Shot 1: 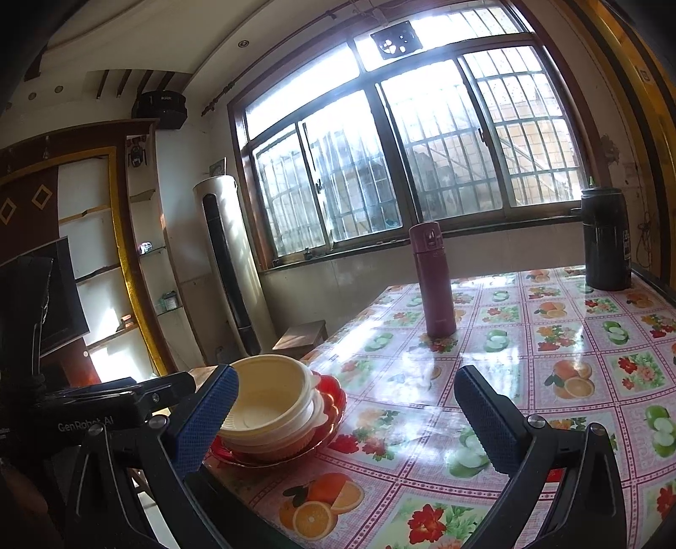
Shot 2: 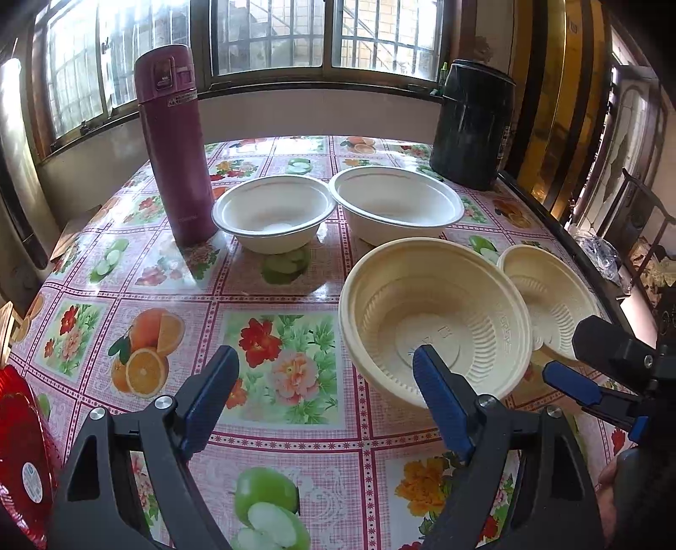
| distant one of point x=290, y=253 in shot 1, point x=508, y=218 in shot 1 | Point x=290, y=253 in shot 1 |
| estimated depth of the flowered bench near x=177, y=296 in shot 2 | 0.23 m |
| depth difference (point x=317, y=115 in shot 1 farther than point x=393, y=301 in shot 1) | 0.90 m |
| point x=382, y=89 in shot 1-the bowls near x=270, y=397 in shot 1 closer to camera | The bowls near x=270, y=397 in shot 1 |
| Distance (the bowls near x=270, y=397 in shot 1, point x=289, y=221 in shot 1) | 2.03 m |
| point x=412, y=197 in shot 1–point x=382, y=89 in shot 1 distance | 0.84 m |
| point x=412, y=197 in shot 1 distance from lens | 1.55 m |
